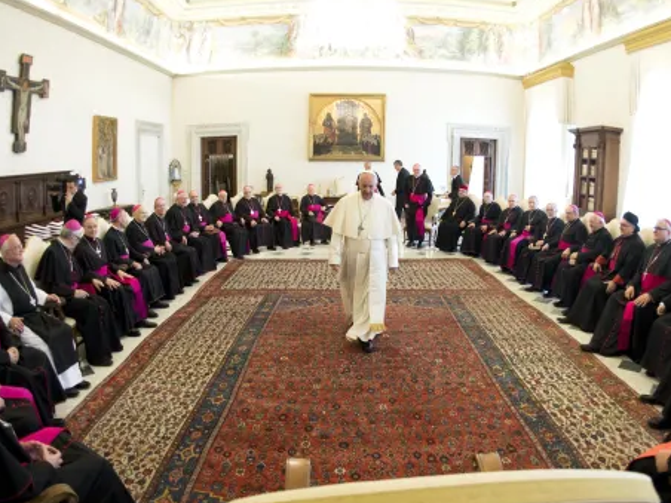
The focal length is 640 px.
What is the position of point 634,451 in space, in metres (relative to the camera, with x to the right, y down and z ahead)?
(2.20, 1.47, 4.57)

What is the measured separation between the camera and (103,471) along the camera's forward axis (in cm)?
324

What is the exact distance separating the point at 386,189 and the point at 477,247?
488 centimetres

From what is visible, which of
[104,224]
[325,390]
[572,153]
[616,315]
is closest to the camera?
[325,390]

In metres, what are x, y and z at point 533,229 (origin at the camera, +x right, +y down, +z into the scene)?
(3.52, -0.39, 11.21)

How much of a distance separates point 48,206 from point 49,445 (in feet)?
26.8

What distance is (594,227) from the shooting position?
8.93 m

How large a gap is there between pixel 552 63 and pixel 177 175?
34.1 feet

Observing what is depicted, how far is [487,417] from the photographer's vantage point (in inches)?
205

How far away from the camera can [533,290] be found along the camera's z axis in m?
10.2

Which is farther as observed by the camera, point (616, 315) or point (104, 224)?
point (104, 224)

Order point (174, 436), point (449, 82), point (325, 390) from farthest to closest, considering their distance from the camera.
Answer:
1. point (449, 82)
2. point (325, 390)
3. point (174, 436)

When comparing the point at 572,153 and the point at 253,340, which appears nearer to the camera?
the point at 253,340

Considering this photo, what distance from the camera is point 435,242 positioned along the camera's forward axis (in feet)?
49.2

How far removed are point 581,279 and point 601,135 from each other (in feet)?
13.6

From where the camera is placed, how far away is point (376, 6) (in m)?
13.1

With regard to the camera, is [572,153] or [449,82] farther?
[449,82]

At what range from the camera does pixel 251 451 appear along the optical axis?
4618mm

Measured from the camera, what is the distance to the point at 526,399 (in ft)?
18.3

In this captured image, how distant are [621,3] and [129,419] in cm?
1118

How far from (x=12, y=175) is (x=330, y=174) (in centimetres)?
963

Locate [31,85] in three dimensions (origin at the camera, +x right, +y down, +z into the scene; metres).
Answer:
(-4.77, -2.61, 10.32)

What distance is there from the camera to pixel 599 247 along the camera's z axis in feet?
28.4
